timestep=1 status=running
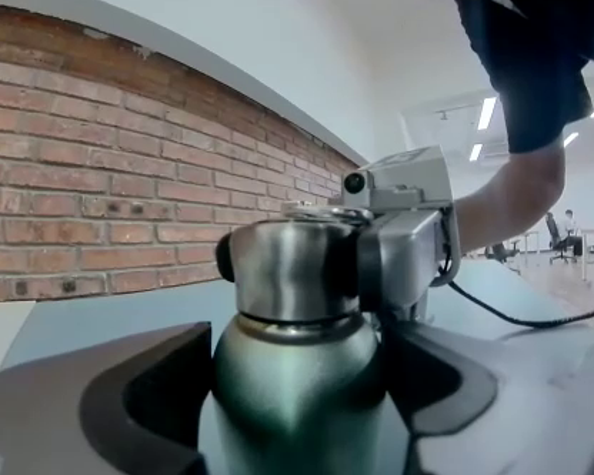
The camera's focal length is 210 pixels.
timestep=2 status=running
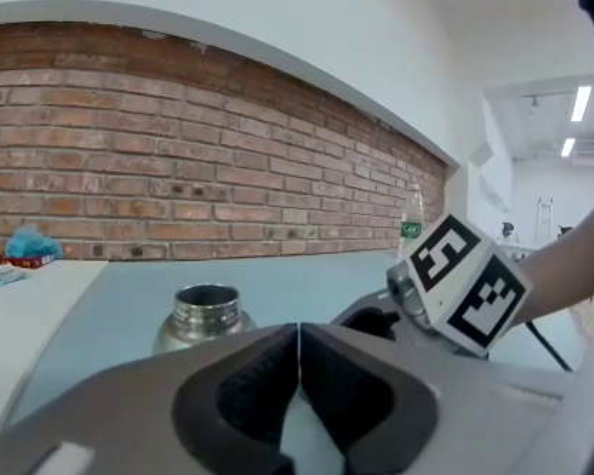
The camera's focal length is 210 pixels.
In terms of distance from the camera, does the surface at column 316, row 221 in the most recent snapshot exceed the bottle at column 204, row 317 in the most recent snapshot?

yes

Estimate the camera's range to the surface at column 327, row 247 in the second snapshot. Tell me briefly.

I'd say 85.1cm.

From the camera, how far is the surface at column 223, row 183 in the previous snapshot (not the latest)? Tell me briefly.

64.4cm or so.

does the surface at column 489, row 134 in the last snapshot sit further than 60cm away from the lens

yes

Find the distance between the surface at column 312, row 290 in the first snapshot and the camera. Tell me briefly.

I'd estimate 8.1cm.

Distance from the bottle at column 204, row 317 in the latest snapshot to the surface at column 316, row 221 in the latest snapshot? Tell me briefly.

roughly 71.8cm

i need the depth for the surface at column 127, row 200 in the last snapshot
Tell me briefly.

Depth: 46.3cm.

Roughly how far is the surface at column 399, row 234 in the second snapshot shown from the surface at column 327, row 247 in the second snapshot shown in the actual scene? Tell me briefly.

It comes to 53.5cm.

